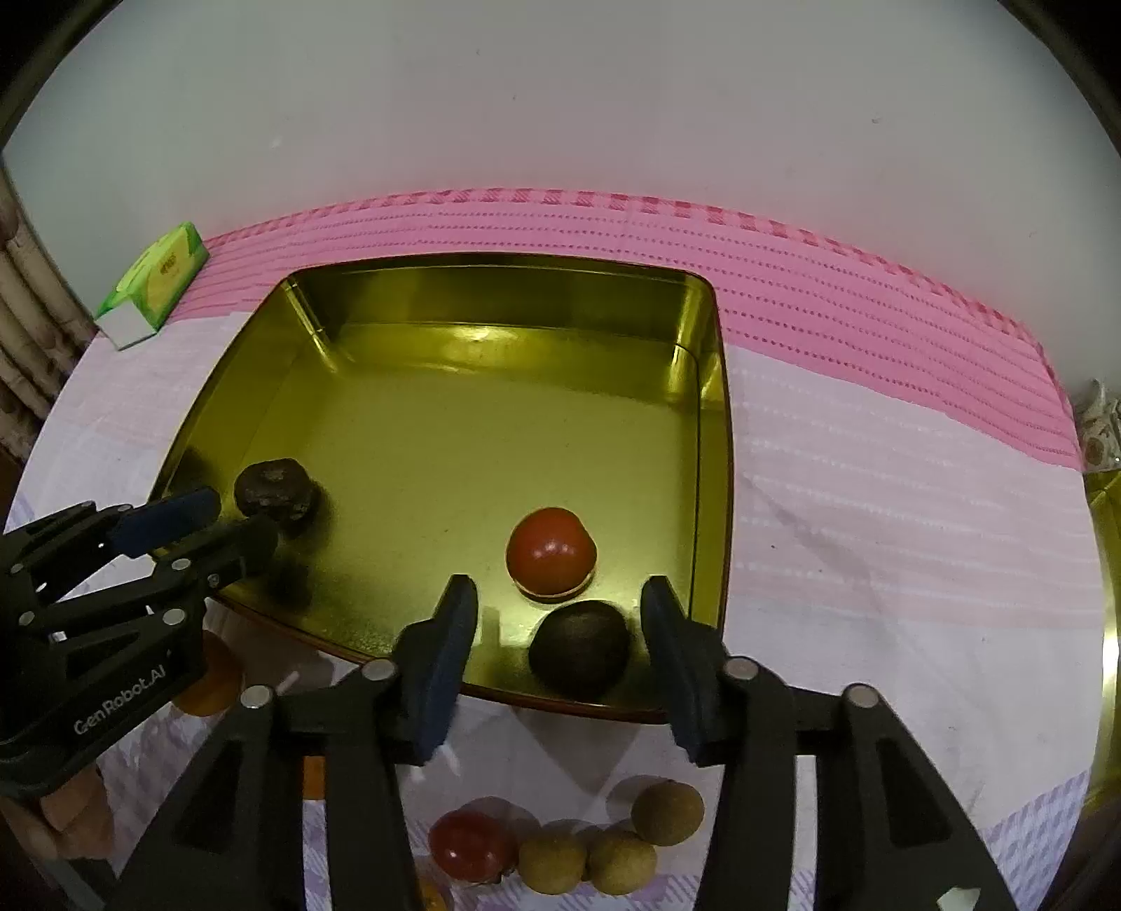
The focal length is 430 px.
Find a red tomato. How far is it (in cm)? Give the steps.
Pixel: (551, 551)
Edges: (525, 516), (575, 595)
Size in the image = sqrt((575 - 525)**2 + (595 - 516)**2) = 93 px
Real size ~ 3.2 cm
Distance from the camera = focal length * real size / size in the image = 430 * 3.2 / 93 = 14.8 cm
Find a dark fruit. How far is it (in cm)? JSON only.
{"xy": [581, 647], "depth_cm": 14.1}
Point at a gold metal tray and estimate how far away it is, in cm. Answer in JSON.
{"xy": [365, 295], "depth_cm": 21.1}
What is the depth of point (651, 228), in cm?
26.7
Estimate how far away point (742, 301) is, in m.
0.229
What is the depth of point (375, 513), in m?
0.177
